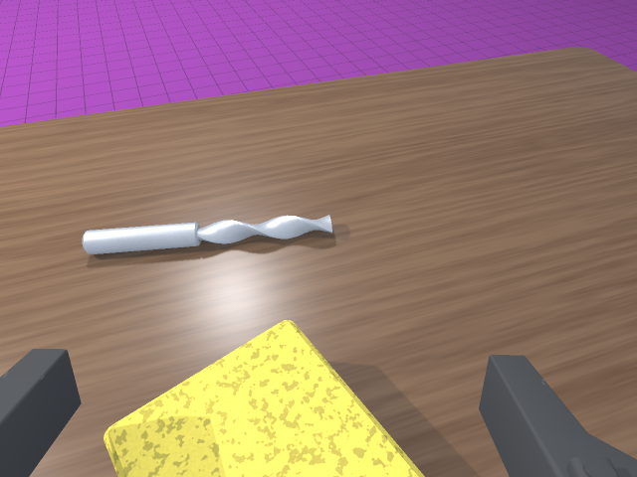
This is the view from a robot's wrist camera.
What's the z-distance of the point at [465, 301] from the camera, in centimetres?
17.7 centimetres
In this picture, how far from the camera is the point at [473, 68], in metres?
0.336 metres
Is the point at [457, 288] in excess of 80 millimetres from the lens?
yep
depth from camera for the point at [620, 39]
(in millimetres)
381 millimetres
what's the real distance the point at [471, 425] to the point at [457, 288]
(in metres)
0.058 metres
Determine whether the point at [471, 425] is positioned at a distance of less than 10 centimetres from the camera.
nope
